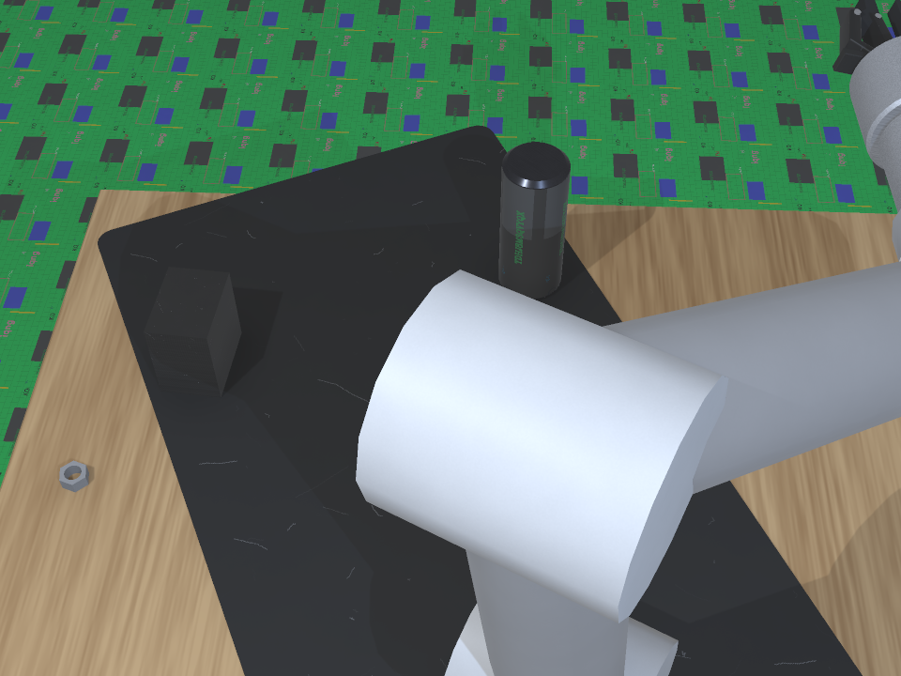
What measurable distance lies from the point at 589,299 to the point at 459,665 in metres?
0.434

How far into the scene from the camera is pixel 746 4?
2778 millimetres

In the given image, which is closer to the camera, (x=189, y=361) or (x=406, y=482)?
(x=406, y=482)

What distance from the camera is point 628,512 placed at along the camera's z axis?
41.4cm

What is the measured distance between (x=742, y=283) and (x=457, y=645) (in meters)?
0.497

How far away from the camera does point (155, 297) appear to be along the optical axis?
106.8 cm

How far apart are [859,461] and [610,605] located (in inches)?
22.92

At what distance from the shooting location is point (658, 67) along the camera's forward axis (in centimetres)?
263.8

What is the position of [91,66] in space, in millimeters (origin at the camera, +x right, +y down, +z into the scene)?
(-754, -570, 2656)

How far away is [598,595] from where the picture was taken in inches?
16.99

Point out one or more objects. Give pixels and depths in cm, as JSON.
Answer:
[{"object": "can", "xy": [533, 218], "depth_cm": 98.5}]

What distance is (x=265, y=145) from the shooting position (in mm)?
2491

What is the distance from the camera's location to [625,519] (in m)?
0.414

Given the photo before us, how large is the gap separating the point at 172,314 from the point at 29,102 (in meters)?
1.806

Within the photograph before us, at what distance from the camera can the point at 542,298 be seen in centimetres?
106.4

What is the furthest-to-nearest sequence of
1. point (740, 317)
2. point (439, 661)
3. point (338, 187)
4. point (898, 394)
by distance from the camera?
point (338, 187) → point (439, 661) → point (898, 394) → point (740, 317)

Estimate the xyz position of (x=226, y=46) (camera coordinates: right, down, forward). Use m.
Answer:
(-0.477, -0.621, 2.695)

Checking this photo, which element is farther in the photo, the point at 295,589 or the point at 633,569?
the point at 295,589
